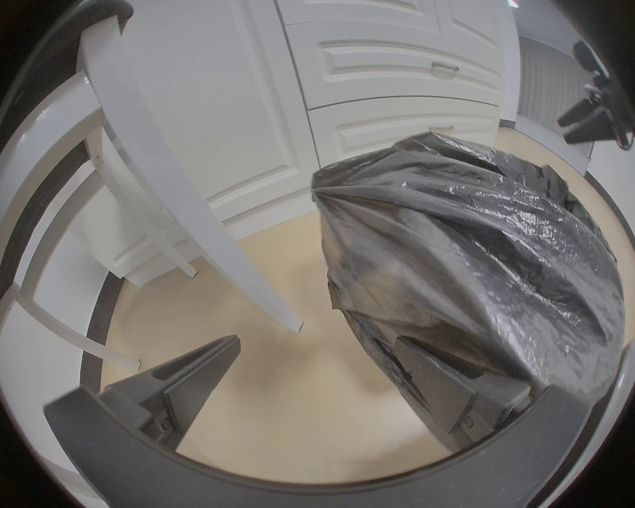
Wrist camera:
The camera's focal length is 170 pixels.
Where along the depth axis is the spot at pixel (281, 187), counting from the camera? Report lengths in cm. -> 40.2 cm
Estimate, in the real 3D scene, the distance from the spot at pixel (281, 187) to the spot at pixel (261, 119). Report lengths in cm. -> 16.3 cm
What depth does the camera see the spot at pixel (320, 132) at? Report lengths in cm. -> 33.0 cm
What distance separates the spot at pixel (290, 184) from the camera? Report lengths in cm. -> 40.3 cm
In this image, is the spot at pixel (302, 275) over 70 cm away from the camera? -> no
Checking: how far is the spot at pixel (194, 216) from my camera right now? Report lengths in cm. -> 10.2 cm
